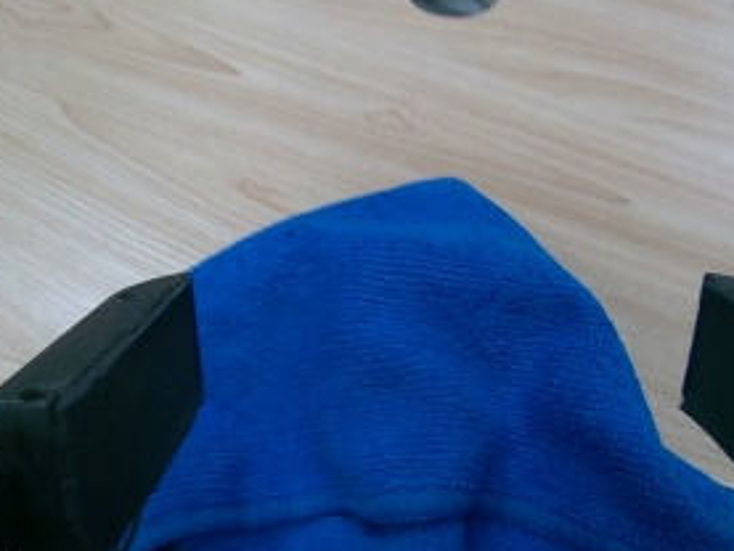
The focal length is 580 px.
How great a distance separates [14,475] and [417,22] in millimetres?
265

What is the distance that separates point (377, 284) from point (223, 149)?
4.43 inches

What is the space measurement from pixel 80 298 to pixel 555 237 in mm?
172

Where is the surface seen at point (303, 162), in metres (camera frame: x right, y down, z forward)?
(-0.025, -0.045, 0.233)

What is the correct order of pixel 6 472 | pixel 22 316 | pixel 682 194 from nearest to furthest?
pixel 6 472, pixel 22 316, pixel 682 194

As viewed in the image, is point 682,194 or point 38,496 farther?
point 682,194

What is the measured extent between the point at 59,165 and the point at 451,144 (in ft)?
0.520

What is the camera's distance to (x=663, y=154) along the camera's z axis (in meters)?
0.233

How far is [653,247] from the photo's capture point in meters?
0.211

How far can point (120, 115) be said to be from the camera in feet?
0.811

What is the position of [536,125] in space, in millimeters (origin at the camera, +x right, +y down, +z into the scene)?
(73, -64, 242)

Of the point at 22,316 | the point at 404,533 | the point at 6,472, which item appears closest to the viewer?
the point at 6,472

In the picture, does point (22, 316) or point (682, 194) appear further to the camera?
point (682, 194)

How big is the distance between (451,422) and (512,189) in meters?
0.110

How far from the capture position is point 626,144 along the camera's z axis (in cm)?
23.6

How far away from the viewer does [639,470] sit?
0.408 ft

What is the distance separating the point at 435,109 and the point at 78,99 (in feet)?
0.509

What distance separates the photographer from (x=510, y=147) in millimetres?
236

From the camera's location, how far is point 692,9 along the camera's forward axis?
0.280m

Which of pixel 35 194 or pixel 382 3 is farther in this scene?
pixel 382 3

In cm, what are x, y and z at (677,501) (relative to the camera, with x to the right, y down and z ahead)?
(6.5, 4.7, 11.8)

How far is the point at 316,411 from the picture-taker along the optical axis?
15.7 cm

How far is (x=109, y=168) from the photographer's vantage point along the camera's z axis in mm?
233
